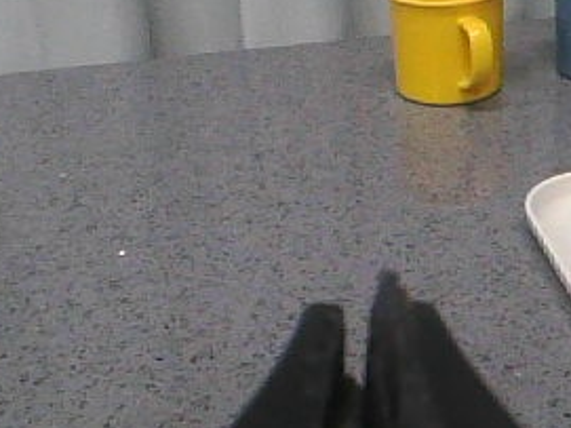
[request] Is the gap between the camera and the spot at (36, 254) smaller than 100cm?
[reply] yes
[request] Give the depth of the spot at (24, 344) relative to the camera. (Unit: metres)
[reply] 0.440m
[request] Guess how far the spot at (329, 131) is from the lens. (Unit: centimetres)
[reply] 60.4cm
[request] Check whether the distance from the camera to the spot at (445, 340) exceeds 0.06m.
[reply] yes
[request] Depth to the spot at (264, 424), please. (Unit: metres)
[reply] 0.092m
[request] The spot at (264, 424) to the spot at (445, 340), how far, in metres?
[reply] 0.025m
